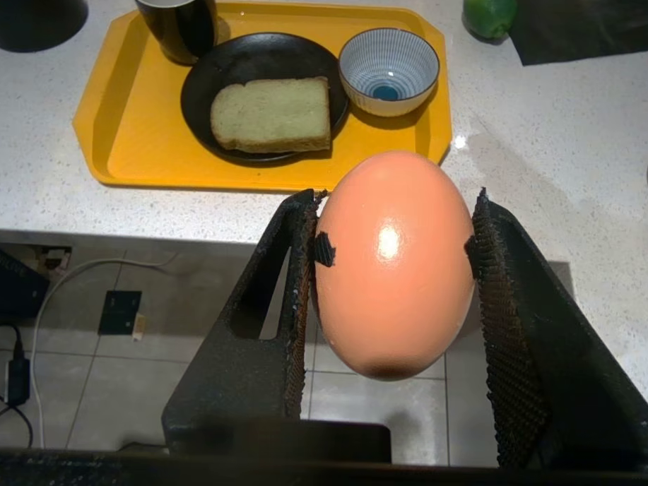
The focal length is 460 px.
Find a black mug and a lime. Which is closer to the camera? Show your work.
Black mug: pixel (176, 13), depth ~ 50.8 cm
Lime: pixel (489, 6), depth ~ 58.6 cm
Comparison: 50.8 < 58.6
Closer: black mug
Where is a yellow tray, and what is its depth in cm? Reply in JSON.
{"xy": [109, 139], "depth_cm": 53.2}
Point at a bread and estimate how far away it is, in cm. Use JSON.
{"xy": [271, 115], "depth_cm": 52.2}
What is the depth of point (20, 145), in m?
0.534
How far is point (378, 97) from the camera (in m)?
0.503
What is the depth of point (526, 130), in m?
0.564
